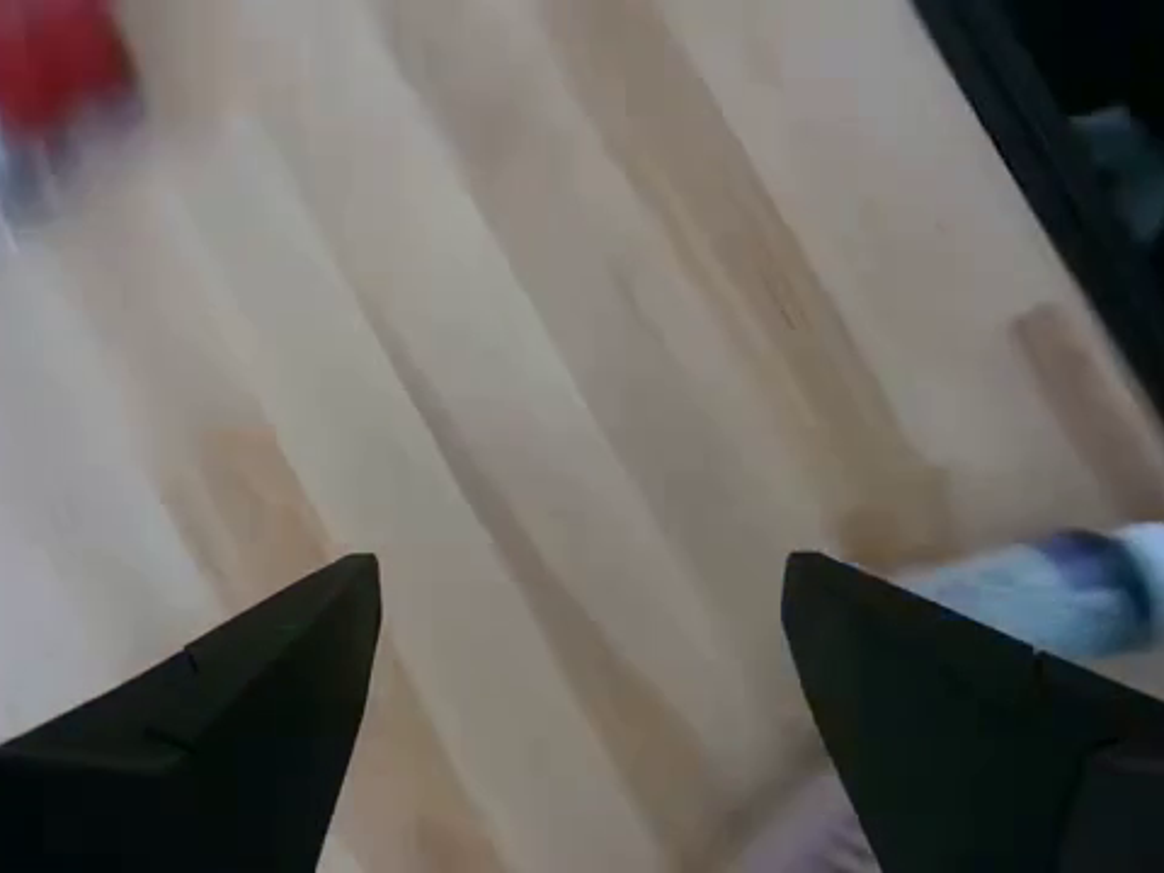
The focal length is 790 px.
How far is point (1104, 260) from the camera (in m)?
0.226
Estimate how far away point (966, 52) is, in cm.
22.8
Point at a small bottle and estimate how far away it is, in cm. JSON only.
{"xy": [1082, 592], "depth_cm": 19.5}
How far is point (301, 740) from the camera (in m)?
0.077
